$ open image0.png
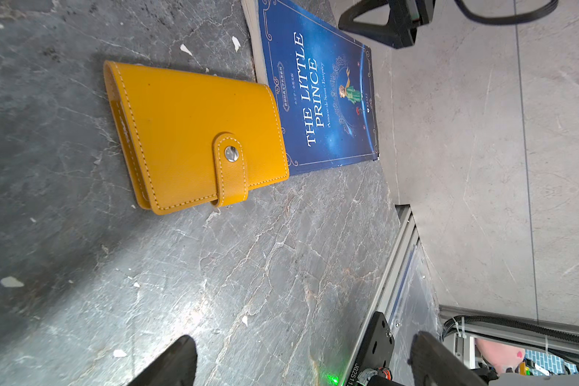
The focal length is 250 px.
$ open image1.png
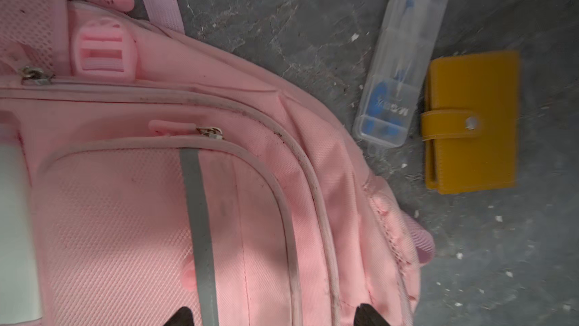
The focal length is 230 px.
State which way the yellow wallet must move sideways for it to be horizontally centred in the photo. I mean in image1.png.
left
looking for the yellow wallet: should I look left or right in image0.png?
left
